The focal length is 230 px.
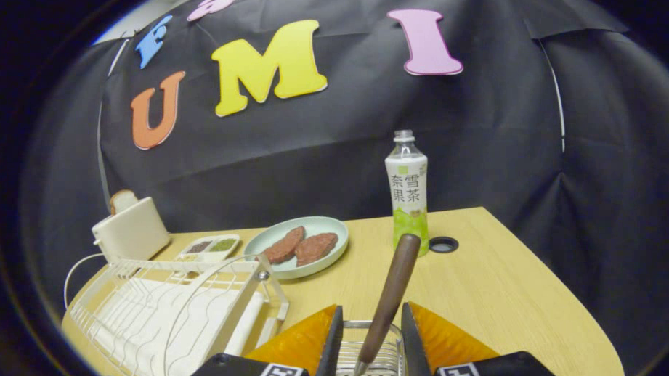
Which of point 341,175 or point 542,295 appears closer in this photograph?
point 542,295

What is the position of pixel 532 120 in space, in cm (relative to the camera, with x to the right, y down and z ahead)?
(57.4, -26.6, 48.7)

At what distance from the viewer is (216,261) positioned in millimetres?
409

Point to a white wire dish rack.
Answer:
[171, 311]

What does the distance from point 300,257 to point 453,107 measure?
1.826ft

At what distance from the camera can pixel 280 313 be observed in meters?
0.25

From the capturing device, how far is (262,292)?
11.52 inches

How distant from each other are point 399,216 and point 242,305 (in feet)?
0.81

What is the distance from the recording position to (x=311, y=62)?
0.55m

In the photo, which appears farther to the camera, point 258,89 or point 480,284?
point 258,89

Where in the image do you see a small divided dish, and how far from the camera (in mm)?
(211, 246), 485 mm

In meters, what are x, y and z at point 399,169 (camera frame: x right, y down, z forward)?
(0.086, -0.029, 0.303)

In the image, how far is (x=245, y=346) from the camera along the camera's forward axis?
0.18 metres

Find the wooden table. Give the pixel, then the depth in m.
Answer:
(497, 297), 0.194 m

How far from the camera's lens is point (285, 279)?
1.046ft

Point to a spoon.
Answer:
(394, 279)

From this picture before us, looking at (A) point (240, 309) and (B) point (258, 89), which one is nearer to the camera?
(A) point (240, 309)

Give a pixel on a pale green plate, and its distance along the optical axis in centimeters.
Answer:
(330, 228), 48.2 centimeters

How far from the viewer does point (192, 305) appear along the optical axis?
10.21 inches

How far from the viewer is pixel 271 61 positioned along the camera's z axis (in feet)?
1.84

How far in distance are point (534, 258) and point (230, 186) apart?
75.9 cm

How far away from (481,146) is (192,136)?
869 mm

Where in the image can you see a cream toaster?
(131, 230)
